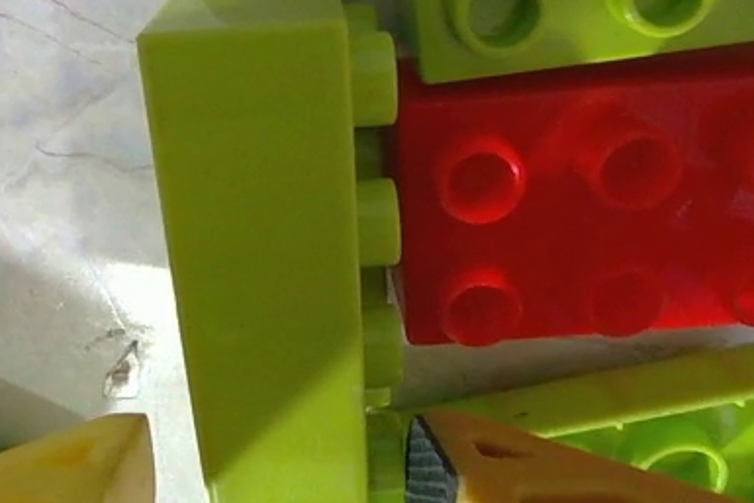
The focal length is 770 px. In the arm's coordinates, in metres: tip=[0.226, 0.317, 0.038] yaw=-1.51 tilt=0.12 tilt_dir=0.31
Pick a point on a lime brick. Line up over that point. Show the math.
Lime brick: at (269, 261)
Spot straight below the gripper: (281, 455)
Gap right in the image ≈ -0.001 m
Gap up in the image ≈ 0.029 m
Image right, in the arm's axes = (cos(yaw), sin(yaw)) = (cos(-1.51), sin(-1.51)) = (0.061, -0.998)
Image up, in the arm's axes = (-sin(yaw), cos(yaw)) = (0.998, 0.061)
Move = gap right * image right + gap up * image up = -0.001 * (0.061, -0.998) + 0.029 * (0.998, 0.061) = (0.029, 0.003) m
Target = tip + move = (0.226, 0.317) + (0.029, 0.003) = (0.255, 0.320) m
Distance to move = sqrt(0.029^2 + 0.003^2) = 0.029 m
Lined up before the move (within 0.02 m)? 0.029 >= 0.02, so no
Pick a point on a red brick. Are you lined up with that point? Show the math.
Red brick: at (631, 212)
Spot straight below the gripper: (281, 455)
Gap right in the image ≈ 0.039 m
Gap up in the image ≈ 0.031 m
Image right, in the arm's axes = (cos(yaw), sin(yaw)) = (cos(-1.51), sin(-1.51)) = (0.061, -0.998)
Image up, in the arm's axes = (-sin(yaw), cos(yaw)) = (0.998, 0.061)
Move = gap right * image right + gap up * image up = 0.039 * (0.061, -0.998) + 0.031 * (0.998, 0.061) = (0.033, -0.037) m
Target = tip + move = (0.226, 0.317) + (0.033, -0.037) = (0.259, 0.280) m
Distance to move = sqrt(0.033^2 + (-0.037)^2) = 0.050 m
Lined up (within 0.02 m)? 0.050 >= 0.02, so no
